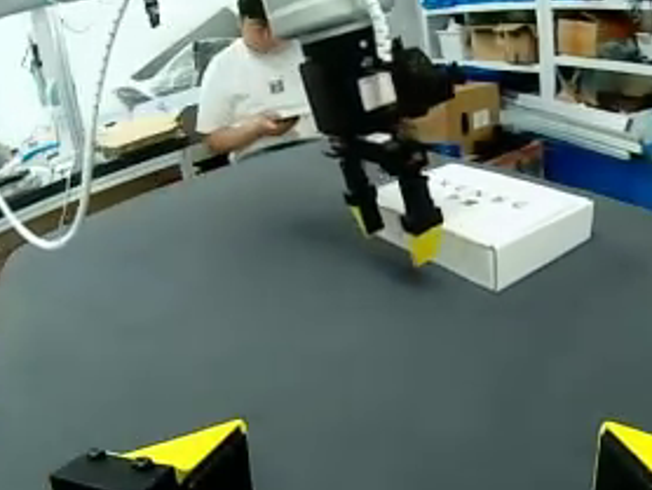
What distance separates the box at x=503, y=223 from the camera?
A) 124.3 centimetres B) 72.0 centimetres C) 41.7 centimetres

C) 41.7 centimetres

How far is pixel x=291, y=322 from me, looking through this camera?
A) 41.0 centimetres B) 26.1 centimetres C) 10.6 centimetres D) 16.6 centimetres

A) 41.0 centimetres

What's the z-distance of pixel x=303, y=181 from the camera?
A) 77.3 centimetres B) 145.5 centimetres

A) 77.3 centimetres

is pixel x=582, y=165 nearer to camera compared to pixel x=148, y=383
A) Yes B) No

B) No

